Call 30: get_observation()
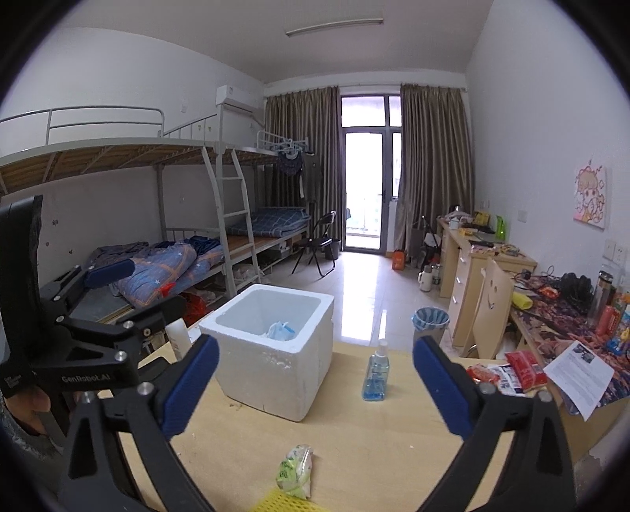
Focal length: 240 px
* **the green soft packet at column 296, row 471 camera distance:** 23 cm.
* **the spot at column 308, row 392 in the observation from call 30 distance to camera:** 34 cm.
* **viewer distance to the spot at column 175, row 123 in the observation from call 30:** 212 cm.
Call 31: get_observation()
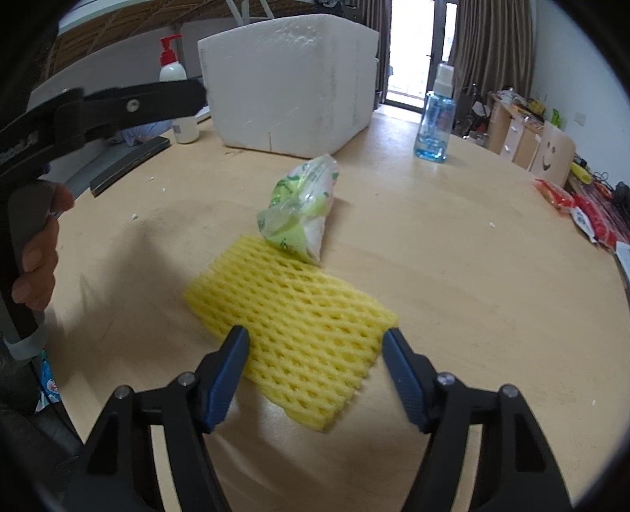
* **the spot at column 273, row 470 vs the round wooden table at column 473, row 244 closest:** The spot at column 273, row 470.
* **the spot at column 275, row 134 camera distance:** 24 cm.
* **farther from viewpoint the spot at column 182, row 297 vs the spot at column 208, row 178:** The spot at column 208, row 178.
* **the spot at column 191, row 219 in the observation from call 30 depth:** 273 cm.
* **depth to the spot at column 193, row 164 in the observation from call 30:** 257 cm.
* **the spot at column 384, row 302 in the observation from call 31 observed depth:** 14 cm.
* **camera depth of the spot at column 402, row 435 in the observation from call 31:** 9 cm.
